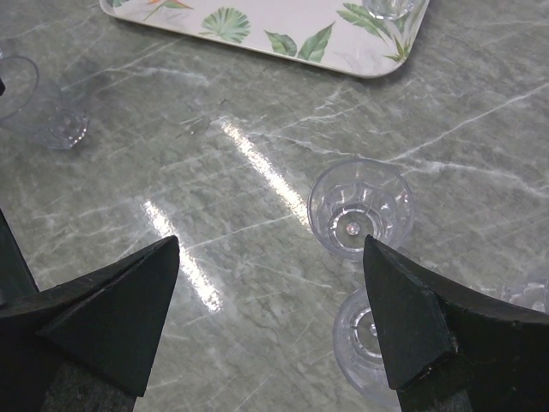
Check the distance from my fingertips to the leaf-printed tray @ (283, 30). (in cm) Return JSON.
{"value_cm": 37.1}

